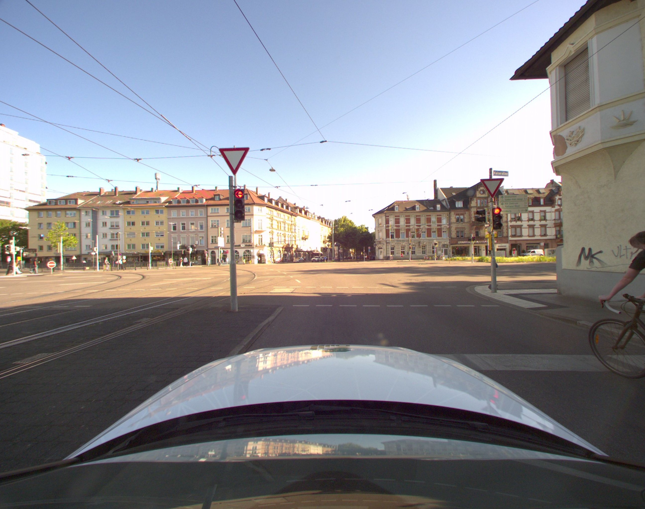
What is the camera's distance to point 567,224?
7.39 m

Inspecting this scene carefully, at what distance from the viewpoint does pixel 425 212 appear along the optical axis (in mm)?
56979

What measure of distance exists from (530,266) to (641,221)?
18923mm

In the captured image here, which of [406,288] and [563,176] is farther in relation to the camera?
[406,288]

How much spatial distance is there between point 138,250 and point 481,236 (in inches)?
3203

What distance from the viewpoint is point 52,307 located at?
7430 mm

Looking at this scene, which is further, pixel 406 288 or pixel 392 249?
pixel 392 249

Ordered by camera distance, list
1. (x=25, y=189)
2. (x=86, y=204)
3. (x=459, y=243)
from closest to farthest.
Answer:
1. (x=459, y=243)
2. (x=86, y=204)
3. (x=25, y=189)

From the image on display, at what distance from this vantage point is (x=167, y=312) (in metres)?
6.33

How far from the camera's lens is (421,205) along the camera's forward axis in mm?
59657

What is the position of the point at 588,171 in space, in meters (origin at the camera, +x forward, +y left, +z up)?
(6.64, -7.19, 2.21)

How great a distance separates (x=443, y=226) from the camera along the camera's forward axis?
187ft

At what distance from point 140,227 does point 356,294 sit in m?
68.2

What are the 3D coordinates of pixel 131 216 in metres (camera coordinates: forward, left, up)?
(58.56, 47.40, 8.84)

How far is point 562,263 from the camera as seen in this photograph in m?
7.61

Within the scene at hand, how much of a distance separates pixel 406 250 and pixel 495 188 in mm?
50066

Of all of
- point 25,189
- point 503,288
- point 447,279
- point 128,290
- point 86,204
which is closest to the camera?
point 503,288

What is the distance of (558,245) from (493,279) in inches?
236

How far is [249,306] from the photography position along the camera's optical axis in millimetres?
6826

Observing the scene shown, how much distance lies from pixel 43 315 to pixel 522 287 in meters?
15.1

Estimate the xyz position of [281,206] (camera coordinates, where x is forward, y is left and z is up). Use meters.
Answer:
(72.35, 13.63, 13.75)

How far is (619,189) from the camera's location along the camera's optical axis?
19.8 feet
